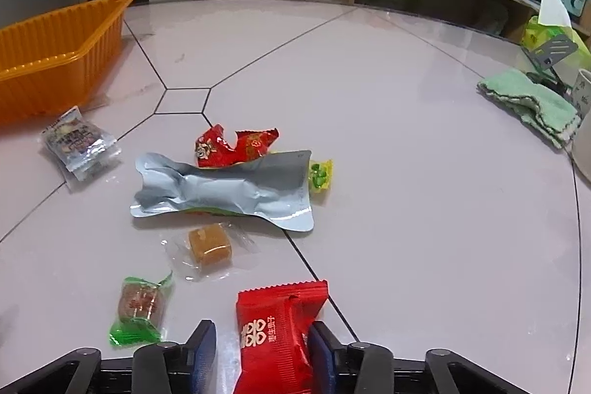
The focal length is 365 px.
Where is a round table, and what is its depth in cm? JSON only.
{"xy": [432, 197], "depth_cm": 24.6}
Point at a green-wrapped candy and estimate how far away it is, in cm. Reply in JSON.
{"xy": [138, 310], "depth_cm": 17.5}
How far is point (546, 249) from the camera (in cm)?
21.8
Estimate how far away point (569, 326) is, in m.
0.178
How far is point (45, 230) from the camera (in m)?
0.227
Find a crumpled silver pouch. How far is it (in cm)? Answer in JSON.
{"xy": [222, 191], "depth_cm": 21.5}
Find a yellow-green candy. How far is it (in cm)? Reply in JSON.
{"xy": [320, 174], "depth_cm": 24.0}
